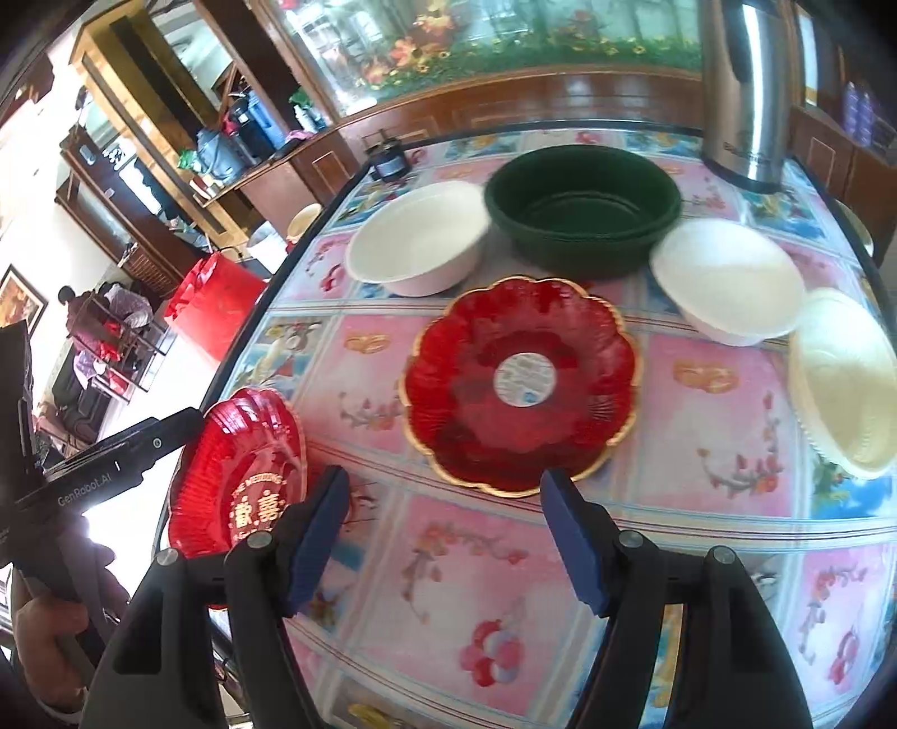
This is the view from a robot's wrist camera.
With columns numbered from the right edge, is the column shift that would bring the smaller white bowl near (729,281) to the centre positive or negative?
Positive
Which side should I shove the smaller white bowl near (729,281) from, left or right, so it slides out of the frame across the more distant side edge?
Right
